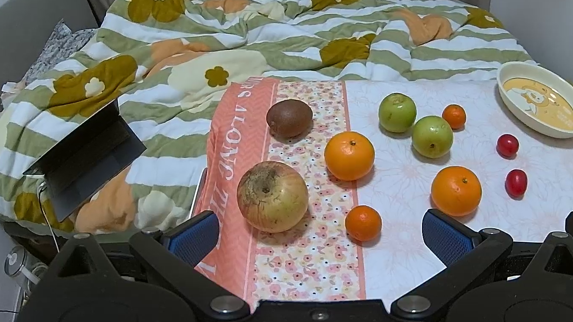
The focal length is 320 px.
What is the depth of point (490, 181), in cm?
36.1
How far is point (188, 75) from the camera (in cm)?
80.2
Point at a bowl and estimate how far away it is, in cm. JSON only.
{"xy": [534, 93], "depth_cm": 48.5}
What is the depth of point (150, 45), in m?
0.90
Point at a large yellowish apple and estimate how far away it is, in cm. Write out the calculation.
Location: (273, 197)
Edges: (248, 169), (296, 224)
Size in the image = sqrt((296 - 248)^2 + (224 - 169)^2) = 73 px
True size ≈ 7.1 cm
Depth = focal length * true size / size in the image = 320 * 7.1 / 73 = 31.1 cm
